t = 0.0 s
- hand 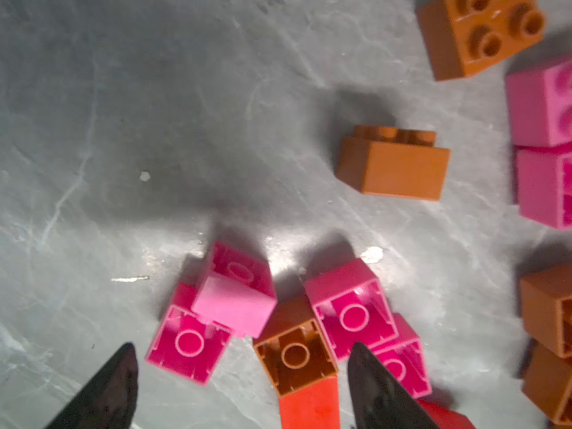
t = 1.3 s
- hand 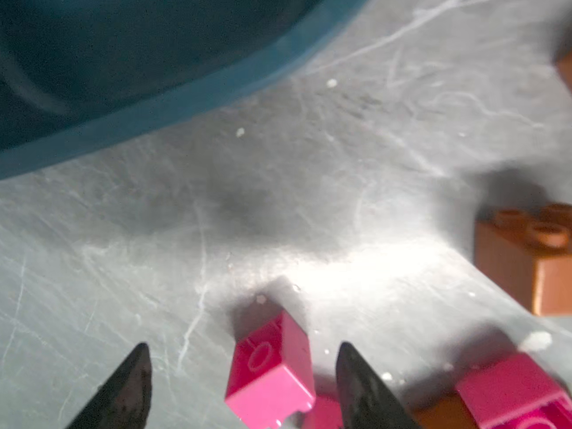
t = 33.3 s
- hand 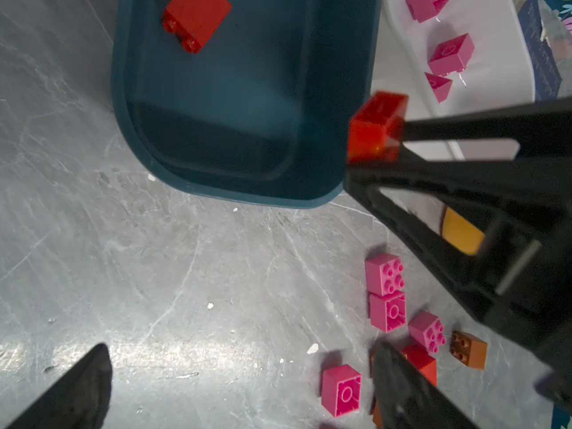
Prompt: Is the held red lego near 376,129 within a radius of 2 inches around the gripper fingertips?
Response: nope

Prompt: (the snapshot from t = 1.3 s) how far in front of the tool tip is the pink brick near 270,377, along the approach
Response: about 0.3 inches

